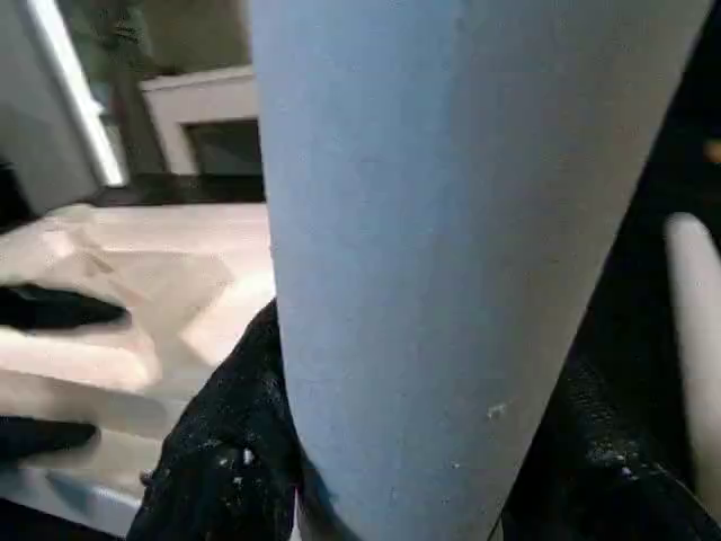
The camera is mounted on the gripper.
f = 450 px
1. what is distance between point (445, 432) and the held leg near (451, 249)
About 2.8 centimeters.
